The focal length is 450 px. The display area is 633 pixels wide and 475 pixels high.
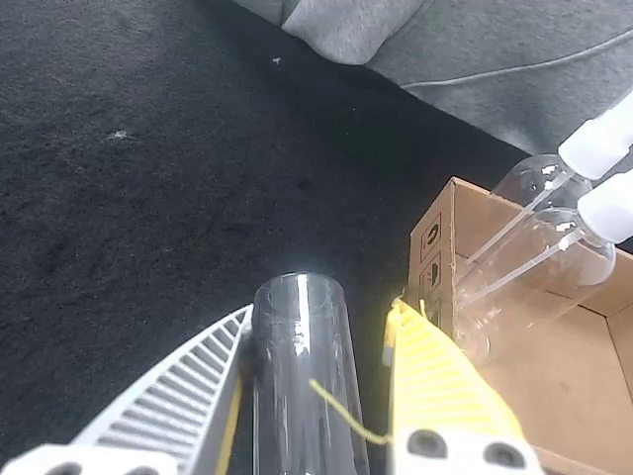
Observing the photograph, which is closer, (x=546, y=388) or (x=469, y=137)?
(x=546, y=388)

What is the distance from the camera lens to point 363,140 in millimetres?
361

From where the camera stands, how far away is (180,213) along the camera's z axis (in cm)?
25.4

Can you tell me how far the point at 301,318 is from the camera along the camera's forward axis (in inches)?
5.13

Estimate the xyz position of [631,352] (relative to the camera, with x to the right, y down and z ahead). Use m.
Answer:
(0.210, 0.078, 0.290)

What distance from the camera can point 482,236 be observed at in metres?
0.29

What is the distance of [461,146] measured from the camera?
0.41 metres

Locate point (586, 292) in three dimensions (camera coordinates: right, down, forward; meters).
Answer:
(0.128, 0.027, 0.206)

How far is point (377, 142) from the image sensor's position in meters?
0.36

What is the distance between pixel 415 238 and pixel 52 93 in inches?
9.68

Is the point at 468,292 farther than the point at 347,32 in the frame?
No

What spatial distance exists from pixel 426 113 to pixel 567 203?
0.740 feet

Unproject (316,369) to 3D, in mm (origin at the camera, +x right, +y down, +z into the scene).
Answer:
(3, 36, 120)

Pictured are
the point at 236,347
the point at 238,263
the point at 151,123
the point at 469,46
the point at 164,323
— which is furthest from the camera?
the point at 469,46

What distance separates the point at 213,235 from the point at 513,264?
0.17 m

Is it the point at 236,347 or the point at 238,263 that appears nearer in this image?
the point at 236,347

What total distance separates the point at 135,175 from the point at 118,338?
0.10 meters

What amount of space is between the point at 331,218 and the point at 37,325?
0.17 m

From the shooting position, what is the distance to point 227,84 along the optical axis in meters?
0.34

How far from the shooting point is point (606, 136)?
0.20 m

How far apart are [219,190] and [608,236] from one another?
0.20 metres

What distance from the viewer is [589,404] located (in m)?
0.27

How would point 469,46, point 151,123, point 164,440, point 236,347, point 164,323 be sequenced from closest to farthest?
1. point 164,440
2. point 236,347
3. point 164,323
4. point 151,123
5. point 469,46
